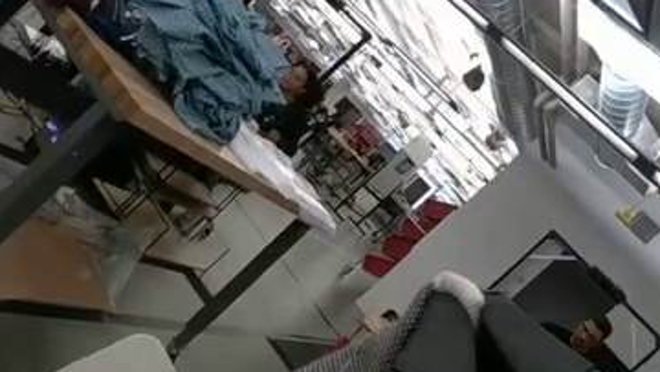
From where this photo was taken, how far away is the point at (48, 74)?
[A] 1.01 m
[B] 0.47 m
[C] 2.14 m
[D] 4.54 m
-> C
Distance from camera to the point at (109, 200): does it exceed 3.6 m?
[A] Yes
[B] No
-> B
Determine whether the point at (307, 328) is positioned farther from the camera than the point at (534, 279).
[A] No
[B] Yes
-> B
